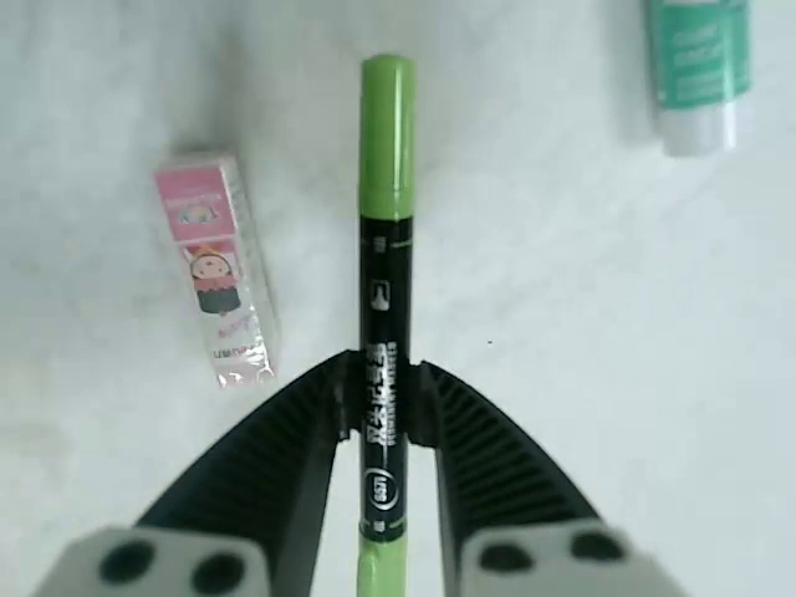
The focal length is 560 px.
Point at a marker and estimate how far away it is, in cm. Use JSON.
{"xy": [388, 75], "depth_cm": 11.2}
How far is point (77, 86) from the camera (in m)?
0.132
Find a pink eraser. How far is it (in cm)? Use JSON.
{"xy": [200, 187], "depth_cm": 13.3}
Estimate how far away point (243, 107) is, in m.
0.137
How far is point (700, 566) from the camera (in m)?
0.216
